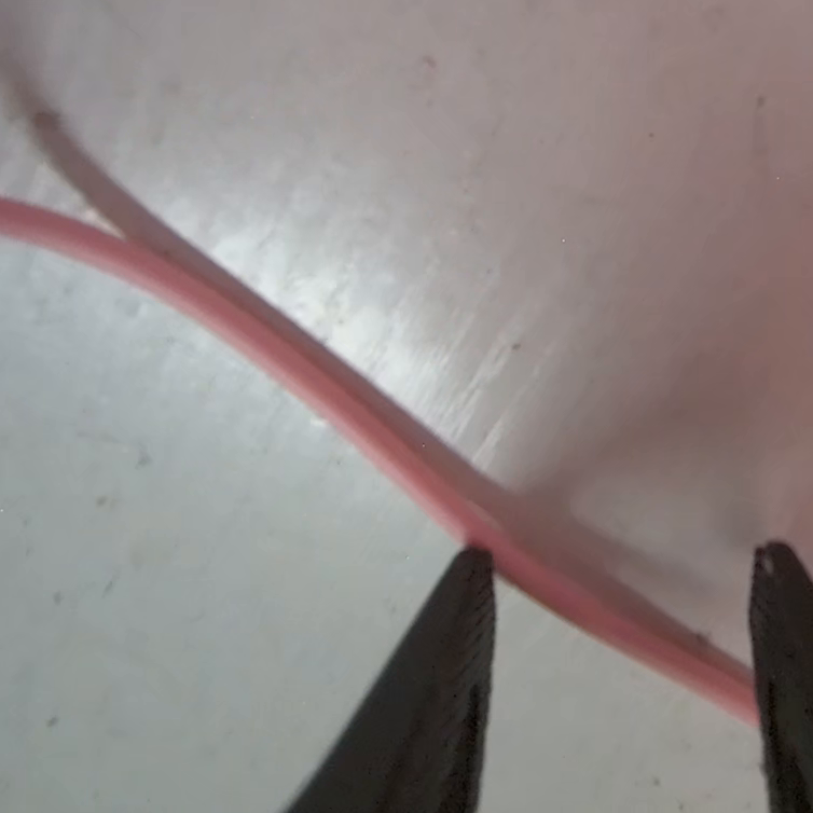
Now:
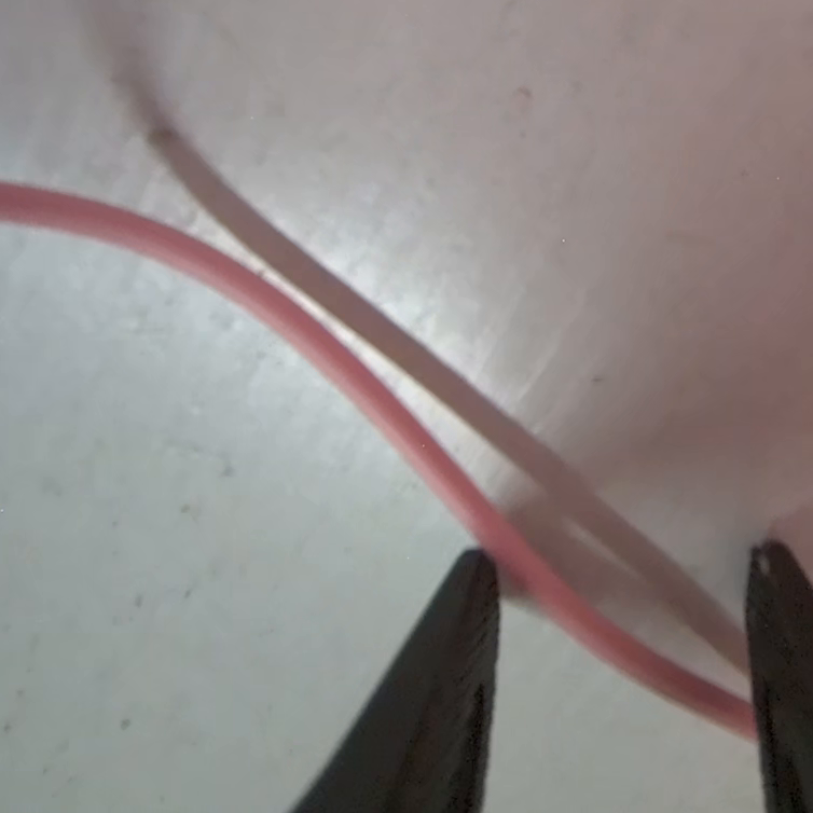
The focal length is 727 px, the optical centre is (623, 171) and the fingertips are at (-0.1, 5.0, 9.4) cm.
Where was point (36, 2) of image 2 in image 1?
out of view
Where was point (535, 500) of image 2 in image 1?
[464, 468]
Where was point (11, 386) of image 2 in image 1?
out of view
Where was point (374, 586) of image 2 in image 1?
[304, 563]
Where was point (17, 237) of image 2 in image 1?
out of view
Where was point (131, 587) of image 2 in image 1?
[48, 584]
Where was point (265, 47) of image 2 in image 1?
[154, 23]
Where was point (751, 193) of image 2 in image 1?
[659, 154]
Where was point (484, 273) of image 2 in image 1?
[398, 245]
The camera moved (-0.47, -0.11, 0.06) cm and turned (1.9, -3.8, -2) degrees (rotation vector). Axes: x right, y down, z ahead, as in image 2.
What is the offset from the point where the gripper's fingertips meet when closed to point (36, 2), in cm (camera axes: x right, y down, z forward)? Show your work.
In image 1: out of view, so can't triangulate
Depth by eye ≈ 8.5 cm
Right of the camera = (x - centre x) * depth / focal length = (36 - 623) * 8.5 / 727 = -6.9 cm
Down from the camera = (y - centre y) * depth / focal length = (2 - 171) * 8.5 / 727 = -2.0 cm
Offset = (right, down, depth) - fingertips = (-6.9, -2.0, 8.5) - (-0.1, 5.0, 9.4) = (-6.8, -7.0, -0.9) cm
If I closed now, would that point be between the fingertips? no
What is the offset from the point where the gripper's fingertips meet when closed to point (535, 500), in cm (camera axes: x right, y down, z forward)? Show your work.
In image 1: (464, 468)
Lens distortion: small
Without the rotation = (464, 468) rotated by (-1.9, 3.8, 2) degrees = (501, 488)
Shift in x = 501 - 535 = -34 px
Pixels from centre = 501 - 623 = -122 px
Depth = (focal length * move right - pixels from centre * move ahead) / shift = (727 * (-0.47) - (-122) * 0.06) / (-34) = (-341.69 - (-7.32)) / (-34) = -334.37 / (-34) = 9.8 cm
Right of the camera ≈ -1.2 cm
Down from the camera ≈ 4.2 cm
Offset = (right, down, depth) - fingertips = (-1.2, 4.2, 9.8) - (-0.1, 5.0, 9.4) = (-1.1, -0.8, 0.4) cm
If I closed now, would that point be between the fingertips? maybe
